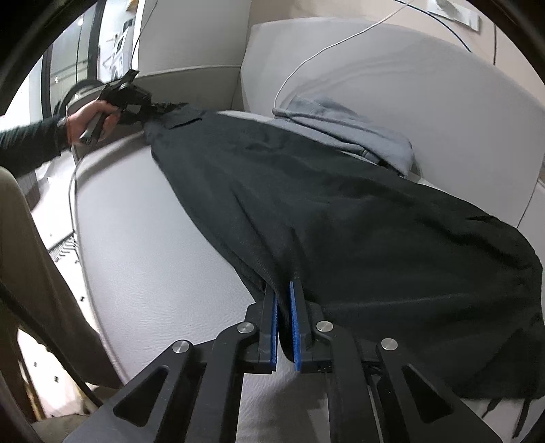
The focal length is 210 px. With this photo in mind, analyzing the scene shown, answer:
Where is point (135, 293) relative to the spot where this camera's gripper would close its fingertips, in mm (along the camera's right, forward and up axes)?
(-123, 14, -18)

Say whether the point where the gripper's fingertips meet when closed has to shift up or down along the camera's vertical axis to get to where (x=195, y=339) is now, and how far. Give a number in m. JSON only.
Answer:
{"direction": "down", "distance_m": 0.043}

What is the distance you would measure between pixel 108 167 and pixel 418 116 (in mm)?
668

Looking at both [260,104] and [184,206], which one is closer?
[184,206]

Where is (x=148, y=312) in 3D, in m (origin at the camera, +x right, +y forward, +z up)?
(-0.104, 0.135, -0.066)

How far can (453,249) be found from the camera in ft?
0.583

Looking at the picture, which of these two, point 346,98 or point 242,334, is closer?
point 242,334

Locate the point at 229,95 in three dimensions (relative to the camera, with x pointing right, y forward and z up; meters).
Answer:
(-0.201, 0.719, 0.547)

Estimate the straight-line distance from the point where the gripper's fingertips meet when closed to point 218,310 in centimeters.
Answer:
5.7

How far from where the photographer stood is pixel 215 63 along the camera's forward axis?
583 mm

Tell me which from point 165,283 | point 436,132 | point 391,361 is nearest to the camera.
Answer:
point 391,361

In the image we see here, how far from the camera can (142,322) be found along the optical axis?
0.128 m

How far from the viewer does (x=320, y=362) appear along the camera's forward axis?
0.206ft

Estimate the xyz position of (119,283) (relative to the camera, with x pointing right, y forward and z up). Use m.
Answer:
(-0.144, 0.146, -0.048)

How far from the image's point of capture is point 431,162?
1.267ft

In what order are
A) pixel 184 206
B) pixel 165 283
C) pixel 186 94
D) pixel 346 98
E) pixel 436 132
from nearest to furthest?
1. pixel 165 283
2. pixel 184 206
3. pixel 436 132
4. pixel 346 98
5. pixel 186 94

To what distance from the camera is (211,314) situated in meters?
0.145

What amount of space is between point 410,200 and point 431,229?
0.138 ft

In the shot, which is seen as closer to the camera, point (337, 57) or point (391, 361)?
point (391, 361)

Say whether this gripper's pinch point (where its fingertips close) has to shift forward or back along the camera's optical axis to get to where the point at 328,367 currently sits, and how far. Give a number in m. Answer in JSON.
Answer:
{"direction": "back", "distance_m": 0.066}

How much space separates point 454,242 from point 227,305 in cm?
25.2

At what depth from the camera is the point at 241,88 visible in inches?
26.87

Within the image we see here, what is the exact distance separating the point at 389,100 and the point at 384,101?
15 mm

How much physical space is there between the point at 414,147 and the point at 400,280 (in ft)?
1.362

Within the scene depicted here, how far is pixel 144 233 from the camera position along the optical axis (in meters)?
0.190

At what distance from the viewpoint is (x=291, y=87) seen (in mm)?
558

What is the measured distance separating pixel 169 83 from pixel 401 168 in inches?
28.48
